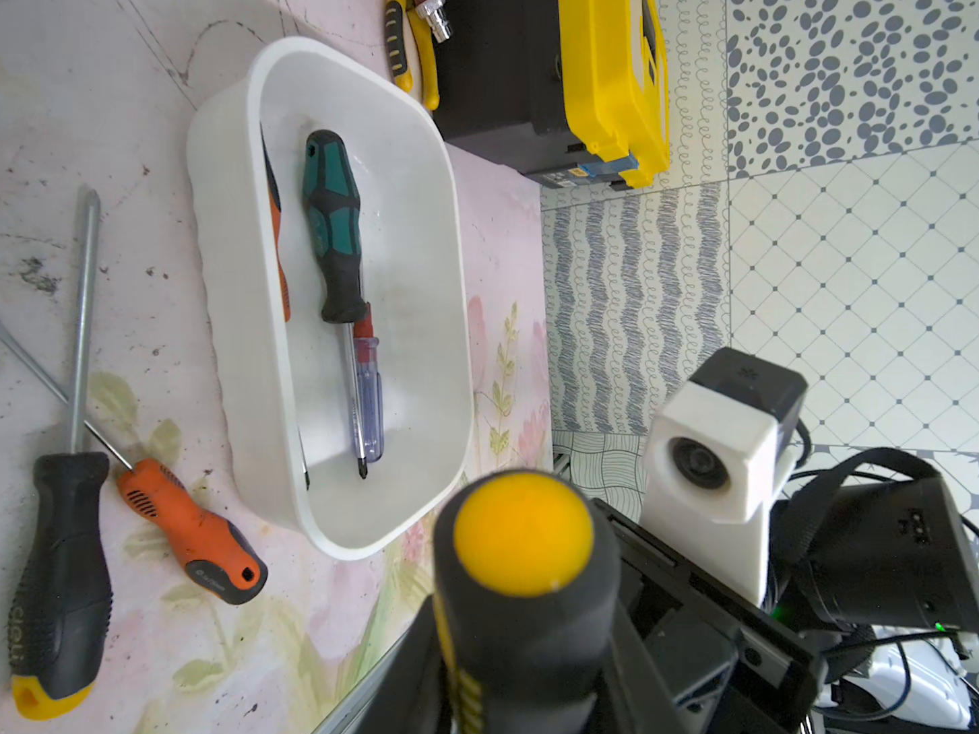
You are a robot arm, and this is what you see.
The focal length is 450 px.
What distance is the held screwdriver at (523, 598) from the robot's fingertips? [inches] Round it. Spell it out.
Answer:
two inches
